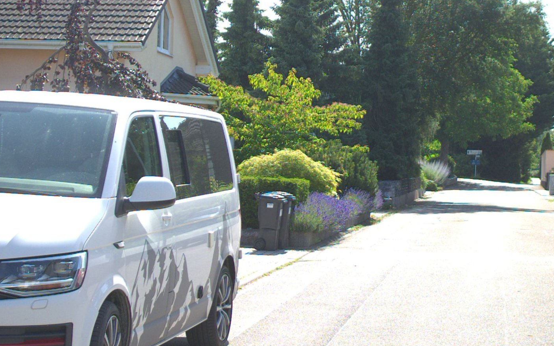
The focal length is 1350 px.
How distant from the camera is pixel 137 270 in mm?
8064

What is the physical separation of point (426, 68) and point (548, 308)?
119ft

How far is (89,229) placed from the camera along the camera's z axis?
7361mm

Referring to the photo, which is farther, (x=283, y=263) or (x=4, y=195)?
(x=283, y=263)

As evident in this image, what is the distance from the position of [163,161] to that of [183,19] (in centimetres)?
2711

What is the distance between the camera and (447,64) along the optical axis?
5111 centimetres

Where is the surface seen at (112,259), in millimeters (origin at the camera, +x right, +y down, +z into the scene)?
(-923, 484, 7562)

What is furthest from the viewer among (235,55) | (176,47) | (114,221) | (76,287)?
(235,55)

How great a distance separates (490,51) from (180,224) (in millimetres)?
45527

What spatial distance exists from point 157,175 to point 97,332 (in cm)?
113

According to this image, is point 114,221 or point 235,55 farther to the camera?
point 235,55

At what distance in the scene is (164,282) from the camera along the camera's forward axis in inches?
338

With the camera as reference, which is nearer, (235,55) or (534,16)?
(235,55)

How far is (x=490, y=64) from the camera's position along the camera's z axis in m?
53.5

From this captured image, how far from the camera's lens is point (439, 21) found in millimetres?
50512

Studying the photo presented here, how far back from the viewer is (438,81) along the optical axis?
5229 cm

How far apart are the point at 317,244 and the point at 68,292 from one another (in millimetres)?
16372

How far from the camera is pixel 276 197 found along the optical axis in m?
22.3

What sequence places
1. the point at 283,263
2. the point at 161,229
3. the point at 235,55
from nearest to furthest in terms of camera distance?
the point at 161,229 → the point at 283,263 → the point at 235,55

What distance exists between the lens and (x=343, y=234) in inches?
1053

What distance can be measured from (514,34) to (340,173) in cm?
2693

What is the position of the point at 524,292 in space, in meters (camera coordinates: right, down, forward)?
(2.87, 1.37, 15.53)

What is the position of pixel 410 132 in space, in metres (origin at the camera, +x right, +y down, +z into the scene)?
(4.83, -1.48, 48.60)
